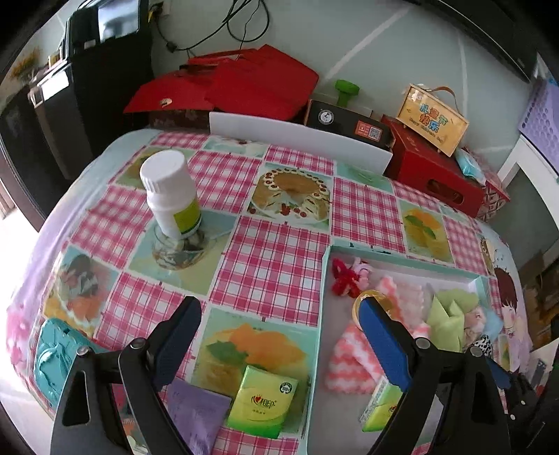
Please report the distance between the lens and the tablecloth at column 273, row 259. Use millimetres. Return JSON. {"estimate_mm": 252}
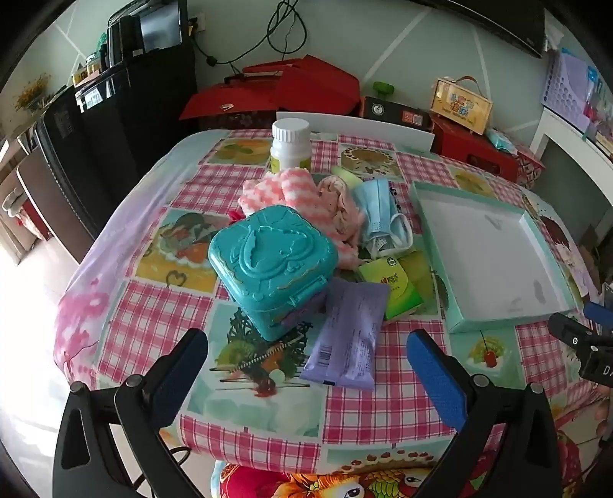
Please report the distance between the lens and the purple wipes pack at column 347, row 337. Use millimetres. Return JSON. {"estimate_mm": 194}
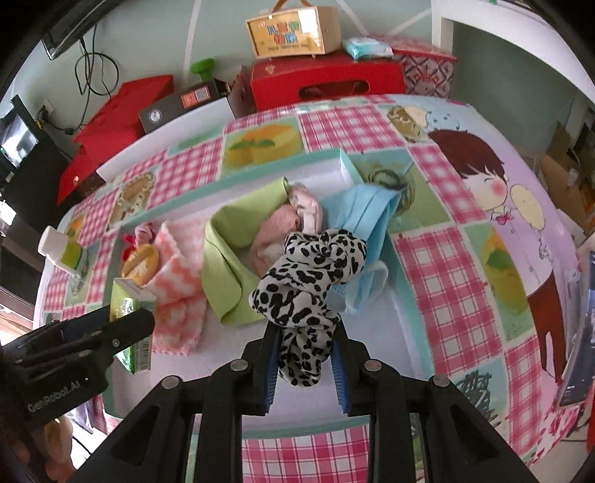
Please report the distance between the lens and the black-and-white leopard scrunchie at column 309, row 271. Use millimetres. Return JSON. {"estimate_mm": 109}
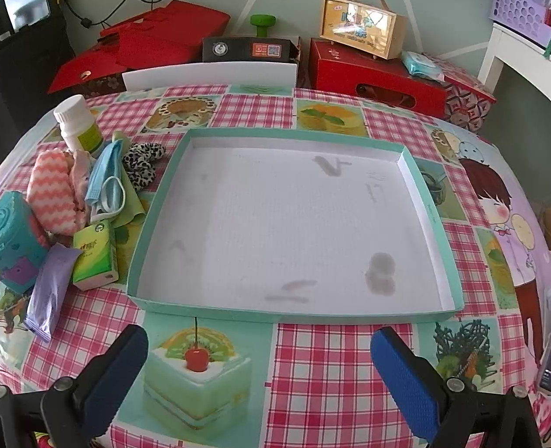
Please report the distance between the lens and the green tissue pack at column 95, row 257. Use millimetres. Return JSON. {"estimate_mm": 213}
